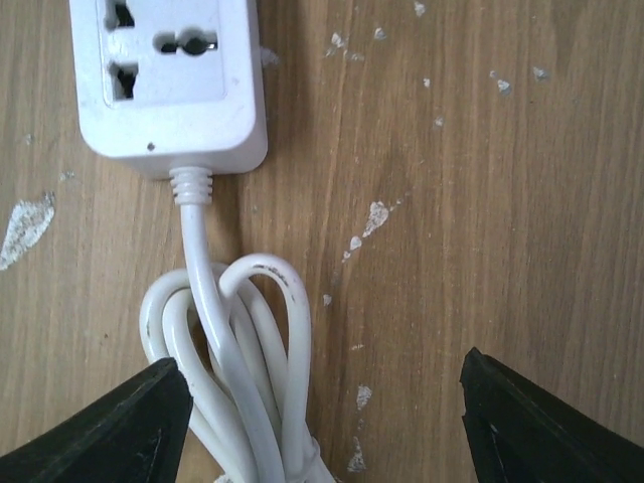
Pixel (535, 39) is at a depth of 14.8 cm.
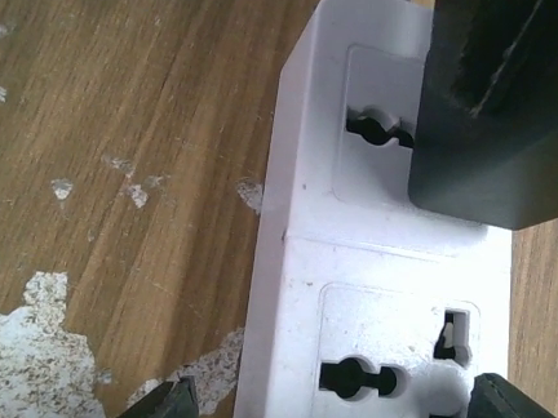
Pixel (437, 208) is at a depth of 9.2 cm.
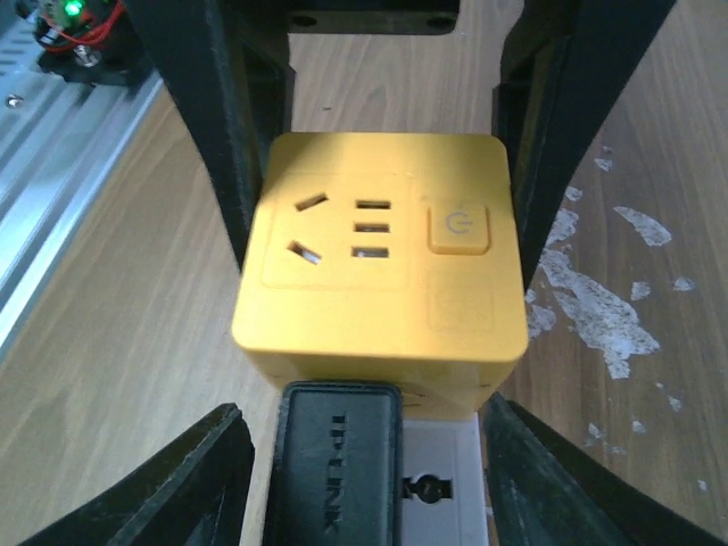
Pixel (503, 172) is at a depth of 10.4 cm.
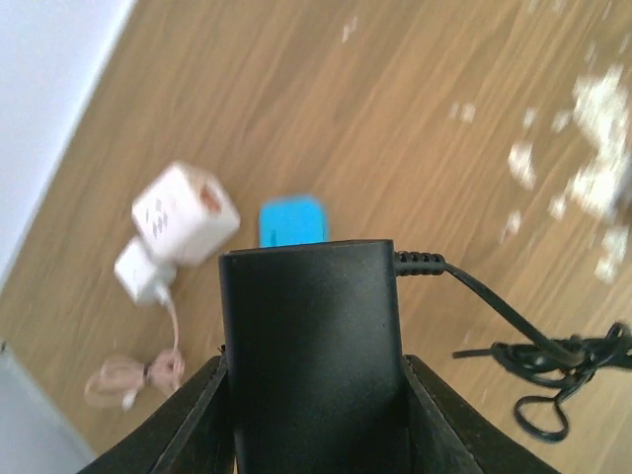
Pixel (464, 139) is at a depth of 27.5 cm.
